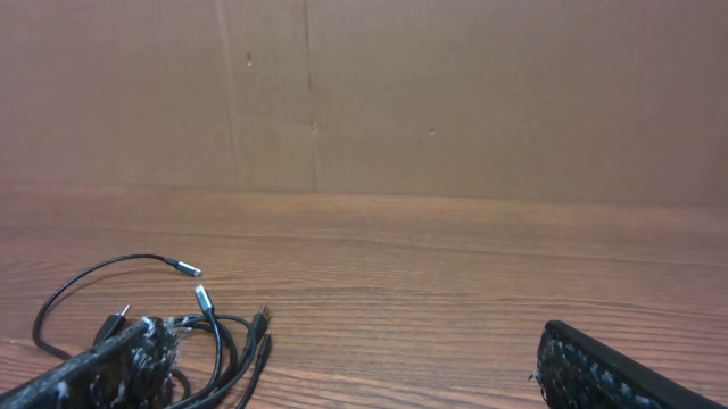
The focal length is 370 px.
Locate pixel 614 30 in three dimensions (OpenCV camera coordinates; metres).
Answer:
(0.347, -0.236, 0.499)

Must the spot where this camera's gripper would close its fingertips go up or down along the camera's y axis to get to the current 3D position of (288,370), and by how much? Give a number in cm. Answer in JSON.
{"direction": "down", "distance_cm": 10.8}

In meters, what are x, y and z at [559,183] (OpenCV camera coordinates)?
(0.320, -0.031, 0.593)

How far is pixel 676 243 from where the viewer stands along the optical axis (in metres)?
0.475

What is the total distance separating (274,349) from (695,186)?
2.152 ft

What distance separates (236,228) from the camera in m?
0.546

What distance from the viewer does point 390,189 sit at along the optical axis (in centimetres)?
63.9

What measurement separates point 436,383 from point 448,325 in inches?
2.69

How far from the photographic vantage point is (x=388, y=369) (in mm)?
310

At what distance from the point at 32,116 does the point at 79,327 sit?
54.5cm

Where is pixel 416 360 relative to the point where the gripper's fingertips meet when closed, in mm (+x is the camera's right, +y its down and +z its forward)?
(49, 102, 223)

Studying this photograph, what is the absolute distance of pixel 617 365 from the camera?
7.0cm

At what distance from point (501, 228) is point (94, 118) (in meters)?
0.727

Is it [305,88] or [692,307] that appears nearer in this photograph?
[692,307]

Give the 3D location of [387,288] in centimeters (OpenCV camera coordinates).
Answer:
(3.0, 9.5, 41.0)

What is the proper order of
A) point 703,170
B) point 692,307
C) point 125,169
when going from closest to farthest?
1. point 692,307
2. point 703,170
3. point 125,169

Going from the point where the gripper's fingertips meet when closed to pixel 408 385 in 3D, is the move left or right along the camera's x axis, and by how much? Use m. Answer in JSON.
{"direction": "right", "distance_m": 0.039}

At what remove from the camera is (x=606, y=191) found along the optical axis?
23.08 inches

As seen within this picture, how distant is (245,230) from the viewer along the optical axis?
0.542m

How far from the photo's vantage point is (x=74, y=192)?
27.23 inches

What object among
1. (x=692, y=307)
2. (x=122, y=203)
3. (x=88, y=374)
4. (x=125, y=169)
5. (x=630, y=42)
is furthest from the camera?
(x=125, y=169)

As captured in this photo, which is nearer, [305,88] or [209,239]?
[209,239]

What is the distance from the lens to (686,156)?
1.798ft

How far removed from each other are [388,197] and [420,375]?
36.5 centimetres

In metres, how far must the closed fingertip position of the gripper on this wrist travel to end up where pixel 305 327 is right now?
0.283

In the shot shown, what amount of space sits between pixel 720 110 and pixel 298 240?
0.622m

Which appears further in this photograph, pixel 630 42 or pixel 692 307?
pixel 630 42
